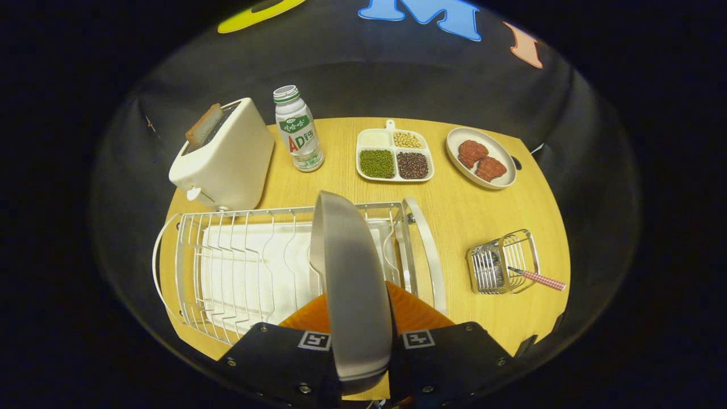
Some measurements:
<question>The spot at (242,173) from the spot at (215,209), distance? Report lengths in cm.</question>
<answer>It comes to 8.4 cm.</answer>
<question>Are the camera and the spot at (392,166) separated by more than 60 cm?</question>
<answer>No.</answer>
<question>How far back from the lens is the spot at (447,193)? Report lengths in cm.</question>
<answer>The camera is 34.4 cm from the spot at (447,193).</answer>
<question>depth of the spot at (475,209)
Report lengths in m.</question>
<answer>0.331 m from the camera.</answer>
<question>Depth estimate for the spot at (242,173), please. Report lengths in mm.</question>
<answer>That's 241 mm.</answer>
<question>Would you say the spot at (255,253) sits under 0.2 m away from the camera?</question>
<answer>No.</answer>
